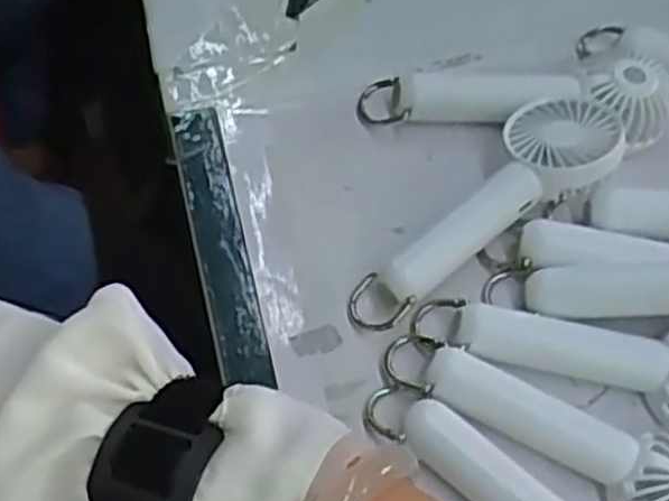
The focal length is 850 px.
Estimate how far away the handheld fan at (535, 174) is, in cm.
41.3
